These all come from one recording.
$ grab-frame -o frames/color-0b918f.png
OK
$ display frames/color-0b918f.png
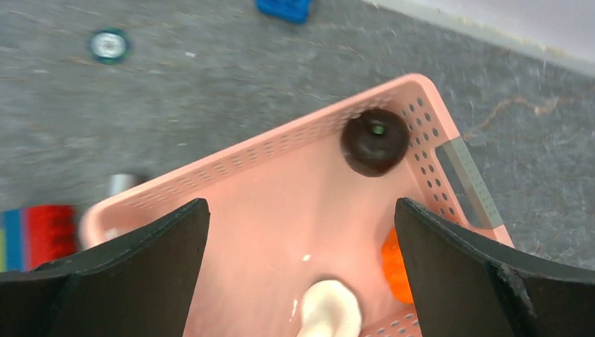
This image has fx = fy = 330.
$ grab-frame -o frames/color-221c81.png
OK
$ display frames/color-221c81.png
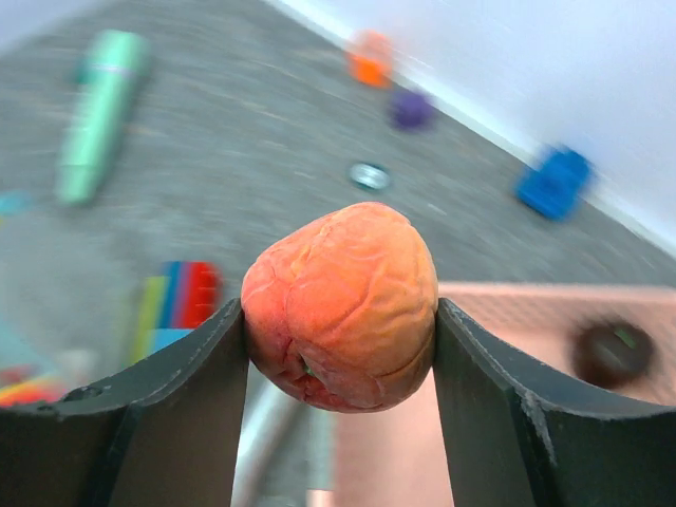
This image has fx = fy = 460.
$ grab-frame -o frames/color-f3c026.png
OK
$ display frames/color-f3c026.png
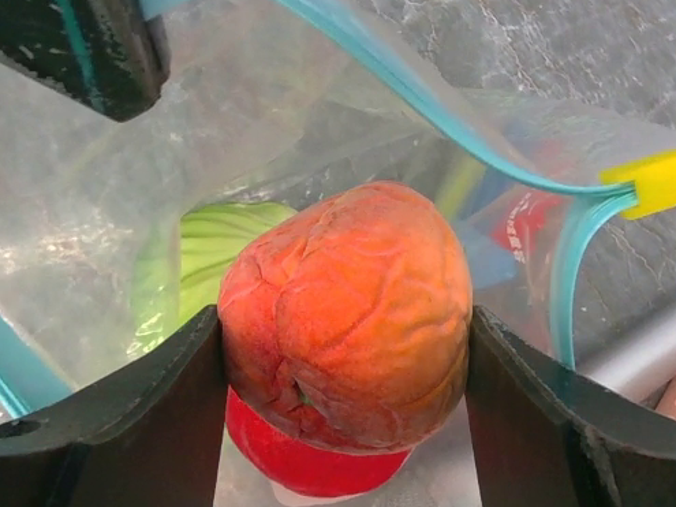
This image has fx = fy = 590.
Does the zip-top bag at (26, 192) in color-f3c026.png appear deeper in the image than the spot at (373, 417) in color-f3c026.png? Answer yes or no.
Yes.

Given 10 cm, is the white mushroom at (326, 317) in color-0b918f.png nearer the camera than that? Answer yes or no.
No.

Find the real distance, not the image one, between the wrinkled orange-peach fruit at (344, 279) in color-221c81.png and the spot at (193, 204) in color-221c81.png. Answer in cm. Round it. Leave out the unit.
40

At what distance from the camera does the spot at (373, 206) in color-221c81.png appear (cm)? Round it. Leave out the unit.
14

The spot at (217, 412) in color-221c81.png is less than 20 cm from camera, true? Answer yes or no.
Yes.

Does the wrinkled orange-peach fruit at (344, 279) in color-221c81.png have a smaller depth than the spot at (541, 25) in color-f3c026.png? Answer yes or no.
Yes.

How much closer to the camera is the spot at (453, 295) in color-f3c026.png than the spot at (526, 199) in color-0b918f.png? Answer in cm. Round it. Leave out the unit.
23

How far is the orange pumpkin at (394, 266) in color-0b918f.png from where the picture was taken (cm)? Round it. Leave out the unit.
29

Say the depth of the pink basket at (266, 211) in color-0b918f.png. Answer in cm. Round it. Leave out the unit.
33

